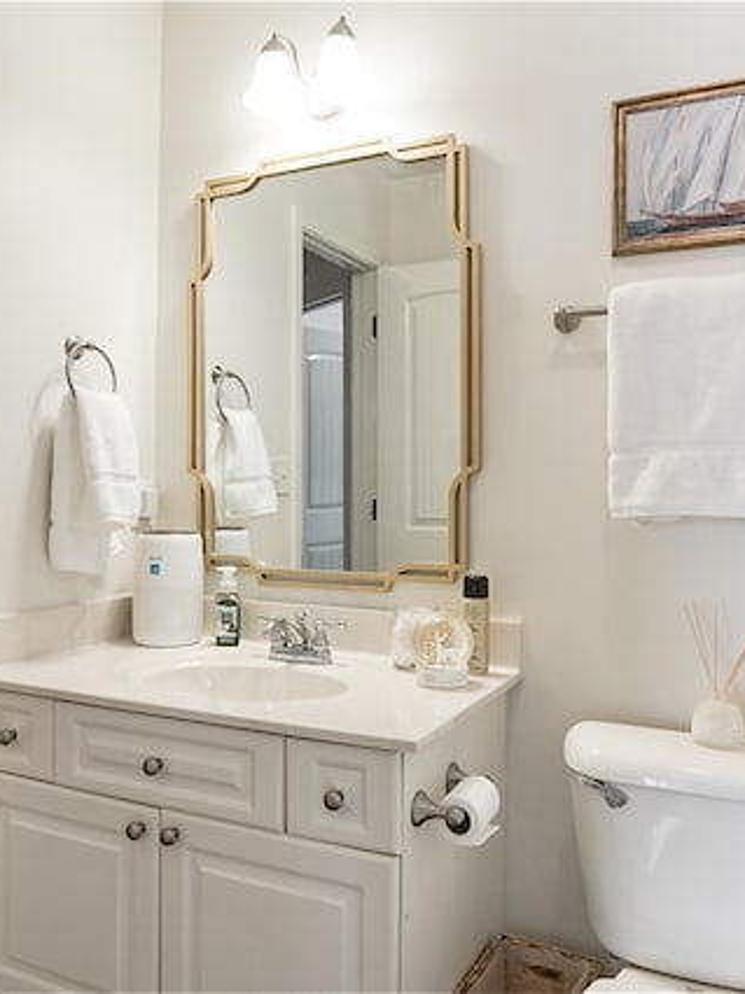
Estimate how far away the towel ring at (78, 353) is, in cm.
171.0
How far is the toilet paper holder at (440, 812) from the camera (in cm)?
115.9
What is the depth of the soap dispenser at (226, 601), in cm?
176.0
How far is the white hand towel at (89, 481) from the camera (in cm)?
163.9
